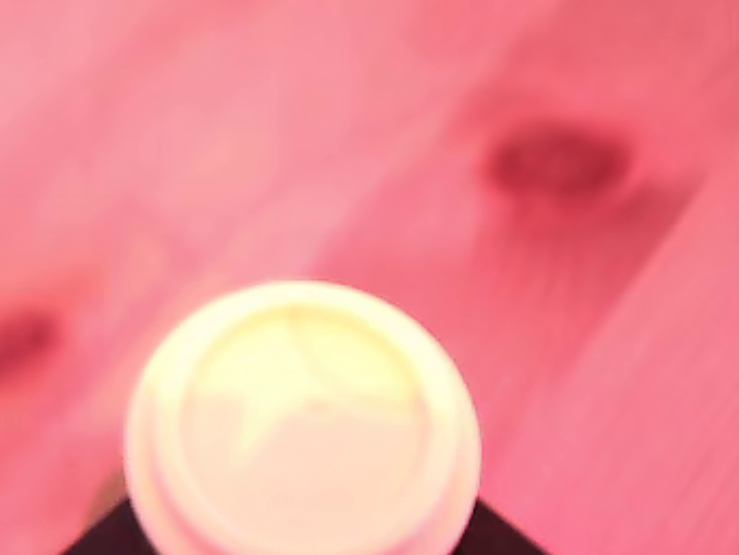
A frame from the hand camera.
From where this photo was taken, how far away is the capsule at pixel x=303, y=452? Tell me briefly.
The capsule at pixel x=303, y=452 lies at roughly 9.4 centimeters from the camera.

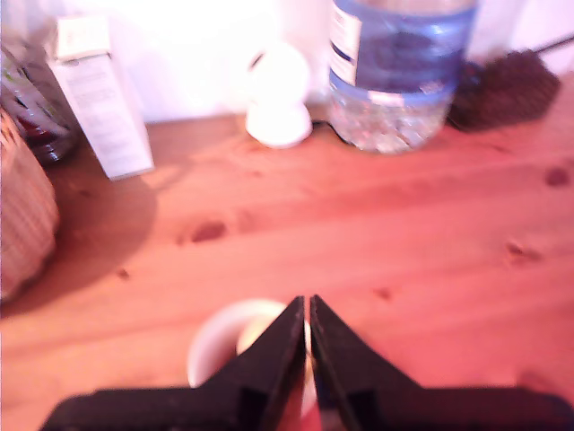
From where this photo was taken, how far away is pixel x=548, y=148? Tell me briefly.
Pixel x=548, y=148 lies at roughly 50.6 centimeters from the camera.

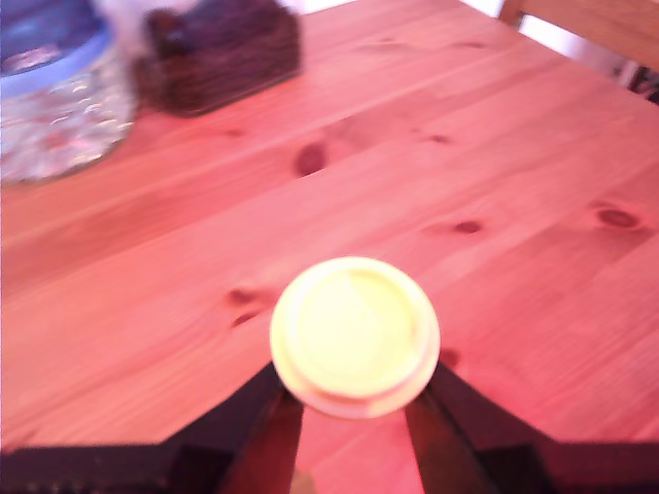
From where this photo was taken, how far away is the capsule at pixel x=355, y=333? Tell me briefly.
The capsule at pixel x=355, y=333 lies at roughly 9.6 centimeters from the camera.

